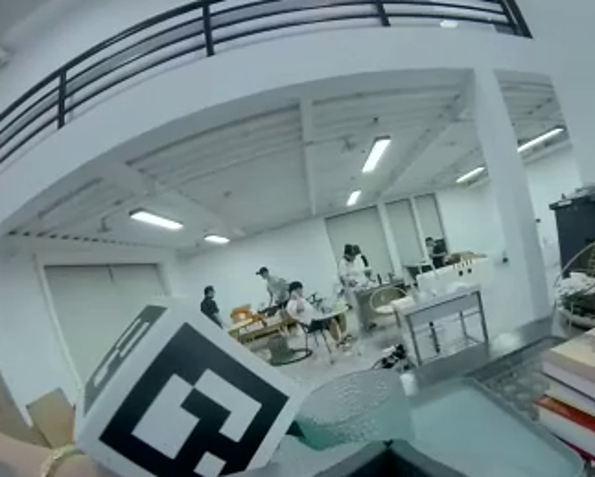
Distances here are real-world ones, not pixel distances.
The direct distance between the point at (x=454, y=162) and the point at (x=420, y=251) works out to 1.85 m.
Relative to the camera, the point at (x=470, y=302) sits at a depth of 1.89 m.
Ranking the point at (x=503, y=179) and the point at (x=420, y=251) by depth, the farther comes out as the point at (x=420, y=251).
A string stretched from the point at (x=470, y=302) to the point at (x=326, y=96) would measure 2.30 m.
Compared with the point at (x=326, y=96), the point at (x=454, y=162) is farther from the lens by 2.13 m.
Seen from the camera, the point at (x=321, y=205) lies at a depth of 5.15 m.
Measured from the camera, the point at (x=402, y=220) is 4.93 m away.
